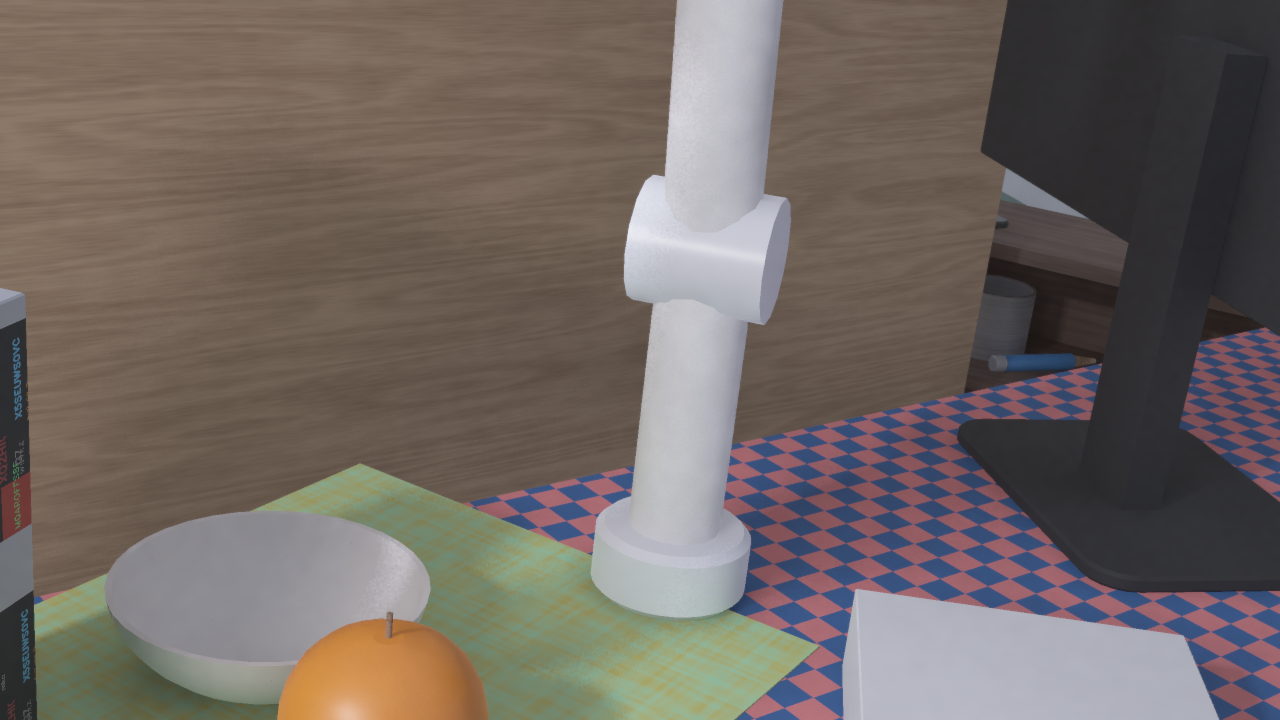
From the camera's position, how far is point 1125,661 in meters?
0.722

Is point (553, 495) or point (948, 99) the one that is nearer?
point (553, 495)

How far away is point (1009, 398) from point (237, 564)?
593 mm

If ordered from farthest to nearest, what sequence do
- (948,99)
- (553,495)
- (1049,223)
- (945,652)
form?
(1049,223) → (948,99) → (553,495) → (945,652)

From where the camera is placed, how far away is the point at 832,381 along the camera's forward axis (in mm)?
1571

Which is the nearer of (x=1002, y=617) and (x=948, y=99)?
(x=1002, y=617)

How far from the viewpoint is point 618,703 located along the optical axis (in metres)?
0.725

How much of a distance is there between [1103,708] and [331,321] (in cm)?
69.2

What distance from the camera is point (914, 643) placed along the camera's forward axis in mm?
717

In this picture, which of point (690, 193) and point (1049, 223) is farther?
point (1049, 223)

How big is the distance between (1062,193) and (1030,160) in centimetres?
5.5

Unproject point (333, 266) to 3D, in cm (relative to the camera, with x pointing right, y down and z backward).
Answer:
(-22.4, -6.8, -118.7)

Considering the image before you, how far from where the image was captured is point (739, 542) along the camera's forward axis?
31.85 inches

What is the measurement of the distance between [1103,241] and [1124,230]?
806mm

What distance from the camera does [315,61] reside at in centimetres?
112.3

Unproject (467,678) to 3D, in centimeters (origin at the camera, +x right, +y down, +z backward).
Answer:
(-6.5, 12.1, -61.7)

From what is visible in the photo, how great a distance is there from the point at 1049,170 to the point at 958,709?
0.540m

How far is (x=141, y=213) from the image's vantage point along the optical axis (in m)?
1.083

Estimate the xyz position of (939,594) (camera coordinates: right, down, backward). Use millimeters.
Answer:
(158, 123, -857)

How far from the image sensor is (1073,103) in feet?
3.545

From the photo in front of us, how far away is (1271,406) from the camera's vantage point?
3.897 ft

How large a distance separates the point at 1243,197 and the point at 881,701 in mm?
396

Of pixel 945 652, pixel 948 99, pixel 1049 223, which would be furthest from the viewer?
pixel 1049 223
